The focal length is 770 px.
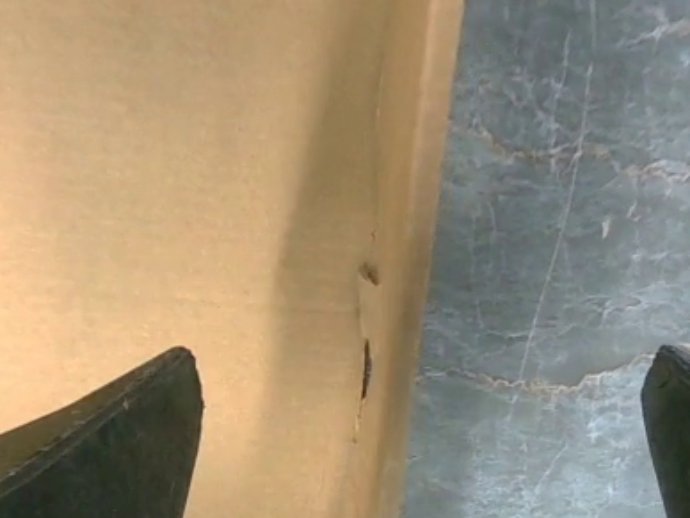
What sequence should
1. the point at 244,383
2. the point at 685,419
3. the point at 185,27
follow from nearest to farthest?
the point at 685,419 → the point at 185,27 → the point at 244,383

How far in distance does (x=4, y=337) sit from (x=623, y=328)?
0.15 meters

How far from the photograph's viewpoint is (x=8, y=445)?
0.10 metres

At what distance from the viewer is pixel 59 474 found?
0.10 meters

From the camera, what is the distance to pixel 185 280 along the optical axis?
0.626 ft

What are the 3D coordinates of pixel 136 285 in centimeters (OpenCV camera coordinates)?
(-4.9, 0.7, 19.1)

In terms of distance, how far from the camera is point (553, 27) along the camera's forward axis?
0.579ft

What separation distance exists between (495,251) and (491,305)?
0.046ft

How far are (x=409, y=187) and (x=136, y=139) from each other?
0.06m

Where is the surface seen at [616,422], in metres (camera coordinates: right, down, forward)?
(0.075, 0.045, 0.204)

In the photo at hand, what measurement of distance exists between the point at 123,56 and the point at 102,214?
0.04m

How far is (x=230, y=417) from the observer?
201 millimetres

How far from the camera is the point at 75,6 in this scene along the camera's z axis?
17.4 centimetres

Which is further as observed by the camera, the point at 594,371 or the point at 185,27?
the point at 594,371

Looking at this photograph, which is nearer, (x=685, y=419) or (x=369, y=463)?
(x=685, y=419)

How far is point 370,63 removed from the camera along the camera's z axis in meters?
0.18

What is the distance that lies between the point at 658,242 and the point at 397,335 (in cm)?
7.2

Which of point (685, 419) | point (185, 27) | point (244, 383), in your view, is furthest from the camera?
point (244, 383)

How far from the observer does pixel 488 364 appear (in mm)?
198

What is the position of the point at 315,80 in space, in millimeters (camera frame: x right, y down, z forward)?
(-6, -41, 179)

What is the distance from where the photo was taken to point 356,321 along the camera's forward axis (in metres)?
0.19

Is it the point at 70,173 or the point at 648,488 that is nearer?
the point at 70,173

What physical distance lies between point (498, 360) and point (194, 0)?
0.372 ft
